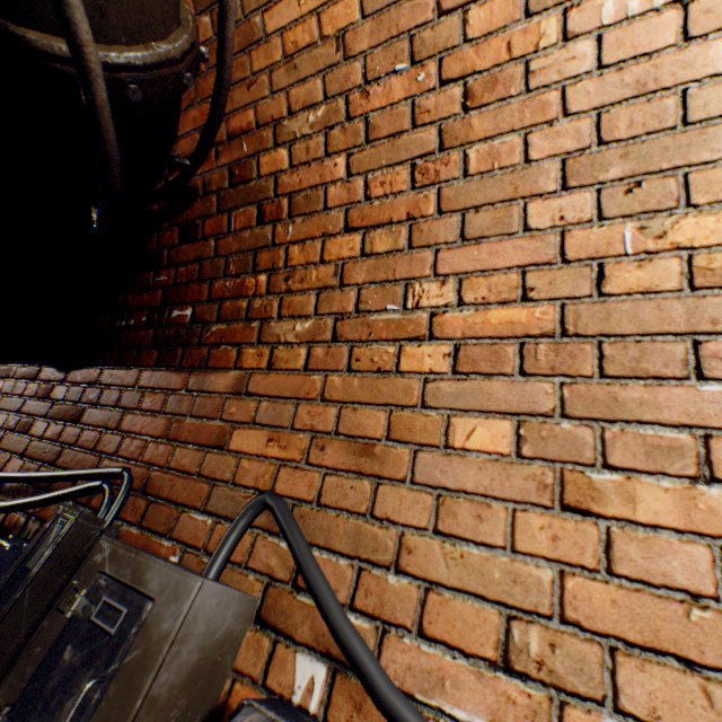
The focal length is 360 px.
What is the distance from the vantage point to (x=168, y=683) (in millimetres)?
667

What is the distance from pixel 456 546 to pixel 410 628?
0.18 metres

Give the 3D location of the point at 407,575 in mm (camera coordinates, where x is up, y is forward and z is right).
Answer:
(-455, 765, 99)

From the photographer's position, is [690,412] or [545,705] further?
[690,412]

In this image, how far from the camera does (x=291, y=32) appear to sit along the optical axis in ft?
4.09

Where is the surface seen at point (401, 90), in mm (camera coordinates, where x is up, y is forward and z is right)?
(822, 1098, 122)

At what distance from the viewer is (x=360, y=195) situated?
1165mm

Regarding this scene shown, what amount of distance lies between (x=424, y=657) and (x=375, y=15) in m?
1.68

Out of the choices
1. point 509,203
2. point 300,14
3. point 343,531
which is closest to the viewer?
point 343,531

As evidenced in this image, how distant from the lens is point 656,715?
0.53 metres

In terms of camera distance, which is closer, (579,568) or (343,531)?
(579,568)

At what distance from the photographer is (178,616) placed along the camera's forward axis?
699mm

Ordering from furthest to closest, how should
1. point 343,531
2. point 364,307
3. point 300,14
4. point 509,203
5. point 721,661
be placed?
1. point 300,14
2. point 364,307
3. point 509,203
4. point 343,531
5. point 721,661

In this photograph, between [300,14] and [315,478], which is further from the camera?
[300,14]

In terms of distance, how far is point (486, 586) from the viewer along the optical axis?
70 centimetres

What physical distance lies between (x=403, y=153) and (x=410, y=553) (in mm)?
1095

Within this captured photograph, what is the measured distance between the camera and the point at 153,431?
4.45 feet

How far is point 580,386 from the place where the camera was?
30.5 inches

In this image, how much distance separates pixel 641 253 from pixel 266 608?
3.83 feet

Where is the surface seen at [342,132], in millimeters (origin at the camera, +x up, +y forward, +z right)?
(761, 1202, -62)

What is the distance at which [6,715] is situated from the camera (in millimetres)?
678

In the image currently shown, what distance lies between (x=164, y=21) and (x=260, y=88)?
2.00ft

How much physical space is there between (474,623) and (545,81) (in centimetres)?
125
